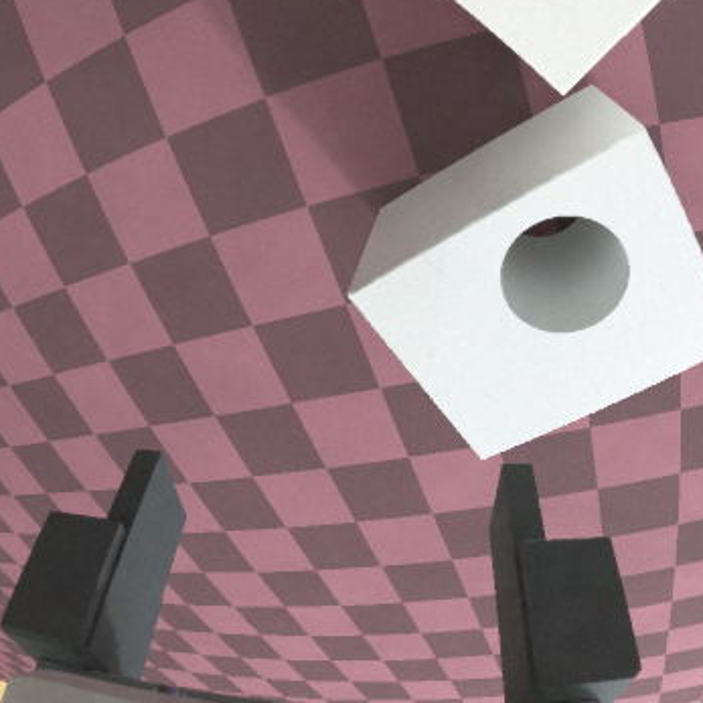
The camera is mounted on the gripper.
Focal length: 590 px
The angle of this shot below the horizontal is 53 deg.
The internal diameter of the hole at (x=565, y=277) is 2.9 centimeters.
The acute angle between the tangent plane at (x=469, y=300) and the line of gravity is 90 deg.
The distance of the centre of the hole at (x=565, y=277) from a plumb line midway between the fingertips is 6.0 centimeters.
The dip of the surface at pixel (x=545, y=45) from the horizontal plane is 0 deg.
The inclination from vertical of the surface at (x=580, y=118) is 0 deg.
